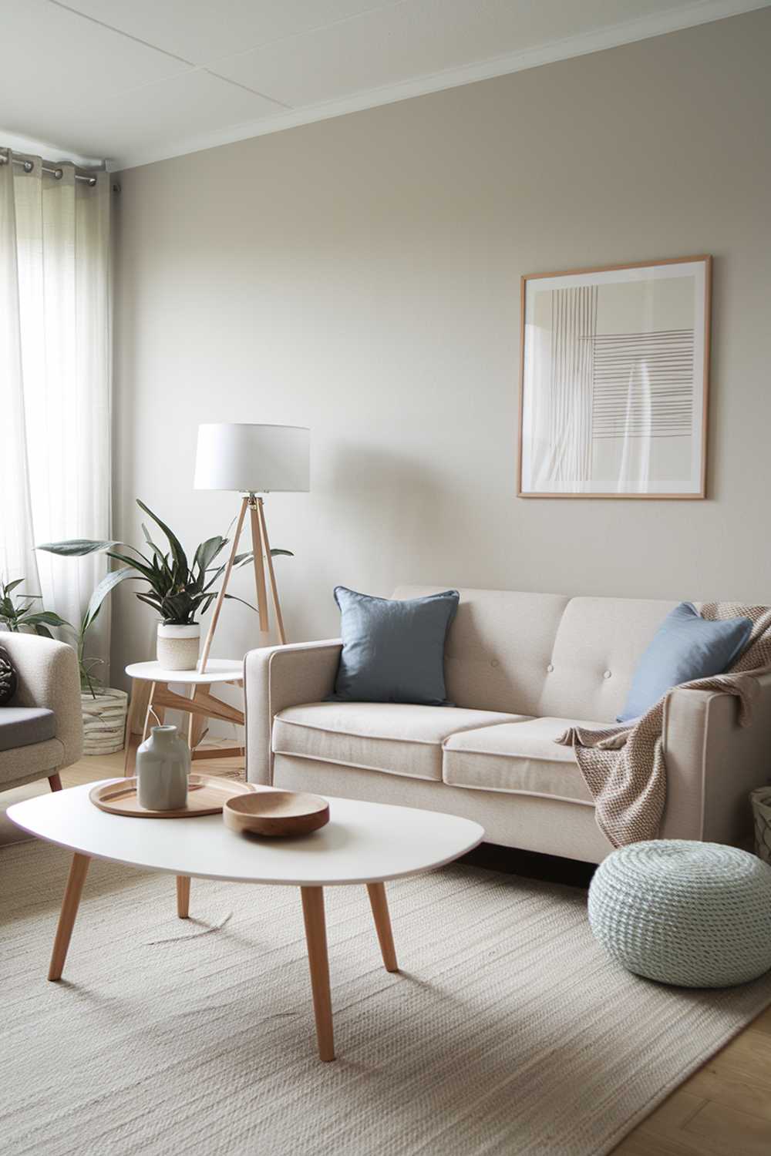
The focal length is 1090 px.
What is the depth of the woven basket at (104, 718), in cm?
477.7
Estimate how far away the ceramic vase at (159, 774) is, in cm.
244.7
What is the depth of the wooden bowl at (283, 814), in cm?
231.8
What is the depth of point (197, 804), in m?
2.576
